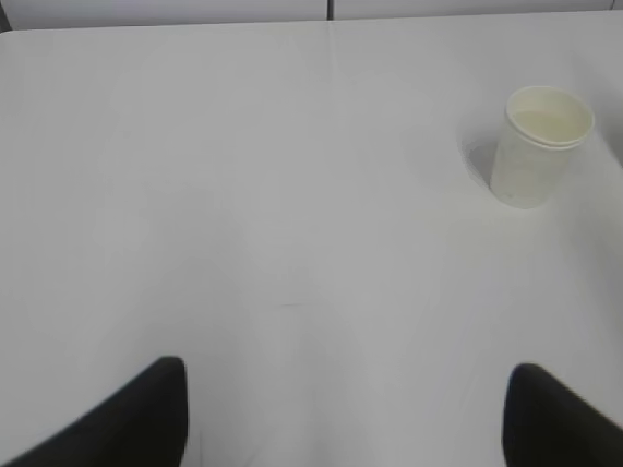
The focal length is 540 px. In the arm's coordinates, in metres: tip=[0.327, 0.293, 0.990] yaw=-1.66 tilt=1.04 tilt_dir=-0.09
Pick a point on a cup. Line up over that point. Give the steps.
Cup: pixel (539, 146)
Spot straight below the gripper: below the image
Error right in the image ~ 0.152 m
Error up in the image ~ 0.277 m
Image right, in the arm's axes = (cos(yaw), sin(yaw)) = (cos(-1.66), sin(-1.66)) = (-0.089, -0.996)
Image up, in the arm's axes = (-sin(yaw), cos(yaw)) = (0.996, -0.089)
Move = error right * image right + error up * image up = 0.152 * (-0.089, -0.996) + 0.277 * (0.996, -0.089) = (0.262, -0.176) m
Target = tip + move = (0.327, 0.293) + (0.262, -0.176) = (0.589, 0.117) m
Distance to move = sqrt(0.262**2 + (-0.176)**2) = 0.316 m
Lined up already (within 0.02 m)? 0.316 >= 0.02, so no
